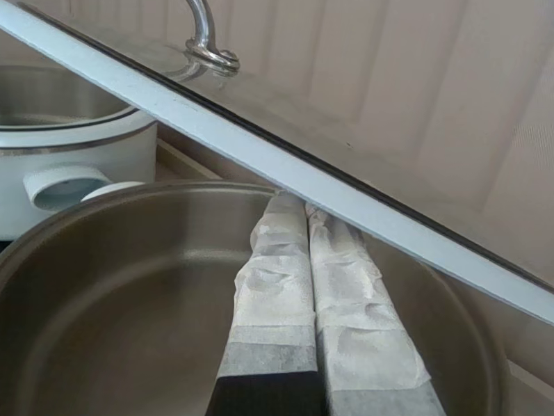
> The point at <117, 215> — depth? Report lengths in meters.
0.374
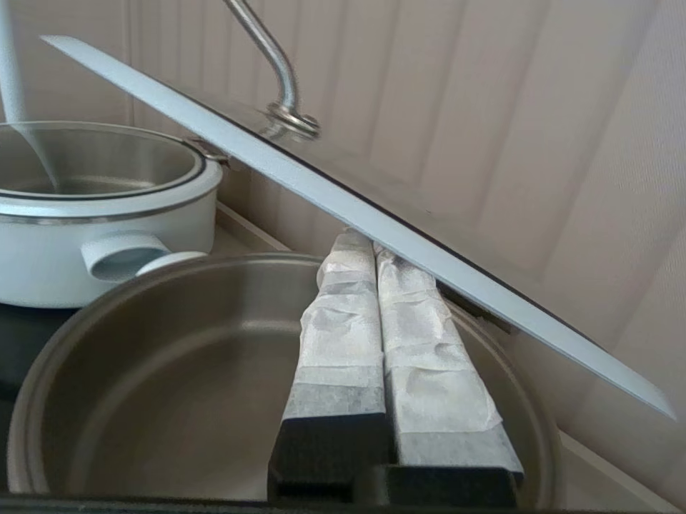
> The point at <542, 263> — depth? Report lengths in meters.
0.404
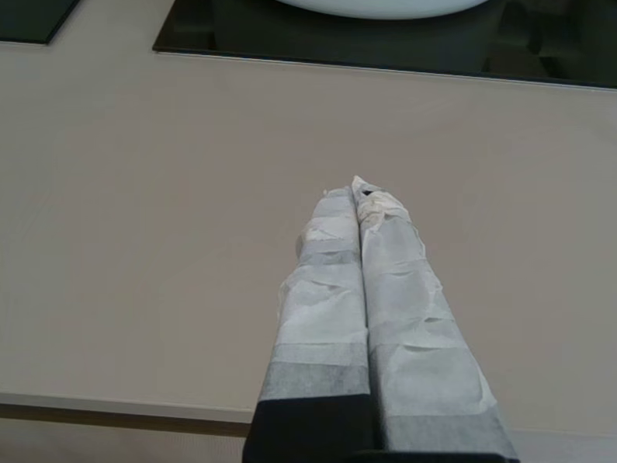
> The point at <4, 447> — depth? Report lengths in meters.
0.216
